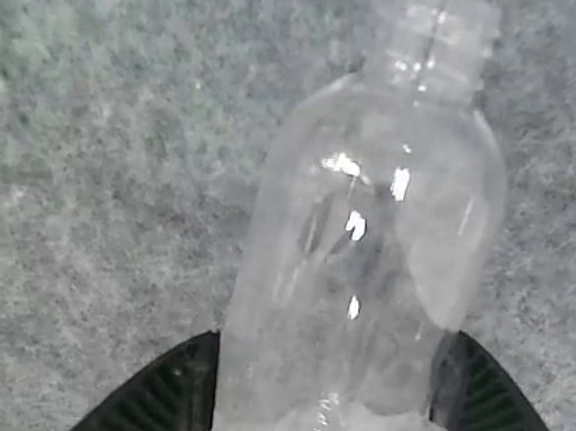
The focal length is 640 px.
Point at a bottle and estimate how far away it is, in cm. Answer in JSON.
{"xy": [380, 209], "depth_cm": 12.3}
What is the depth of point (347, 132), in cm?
11.7
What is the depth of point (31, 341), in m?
0.138
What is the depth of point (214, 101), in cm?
12.0
